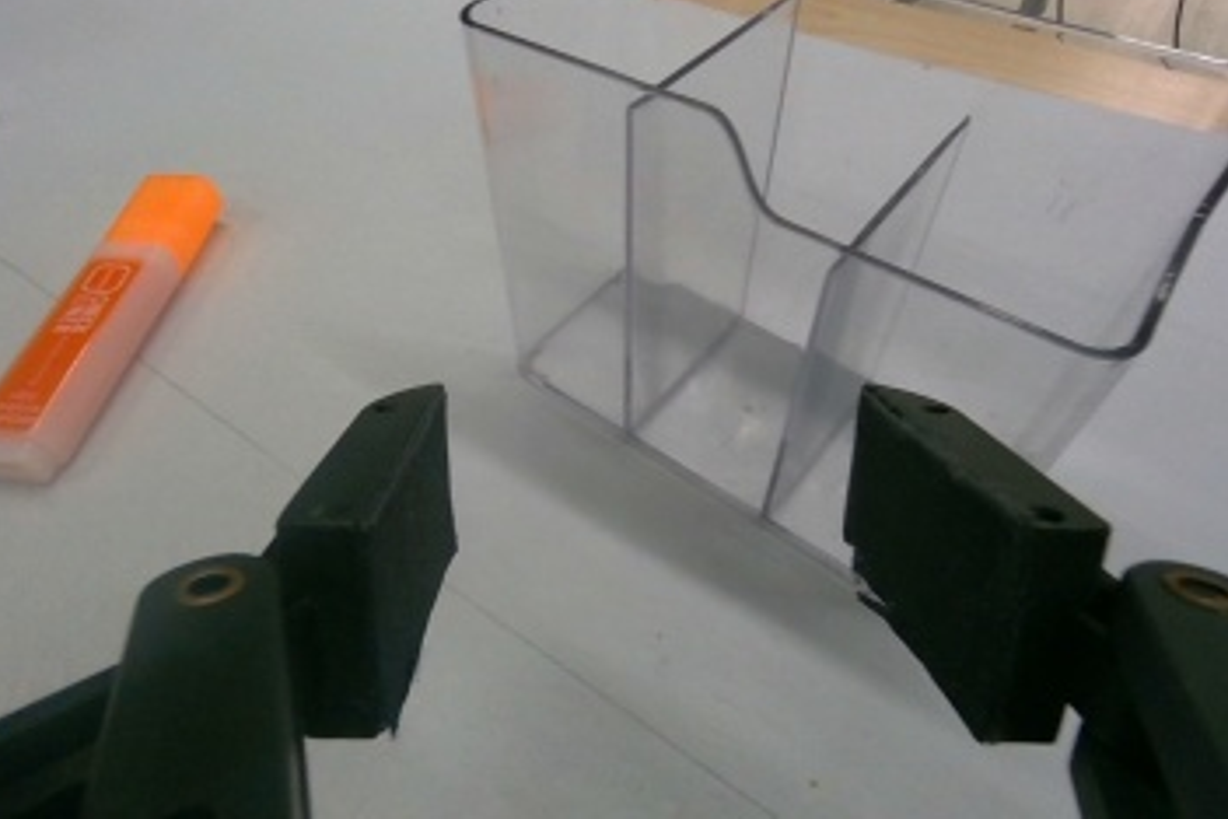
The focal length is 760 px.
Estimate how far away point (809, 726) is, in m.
0.158
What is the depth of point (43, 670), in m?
0.171
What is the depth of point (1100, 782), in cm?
6.6
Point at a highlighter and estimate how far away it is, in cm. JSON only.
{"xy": [26, 432], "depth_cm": 19.5}
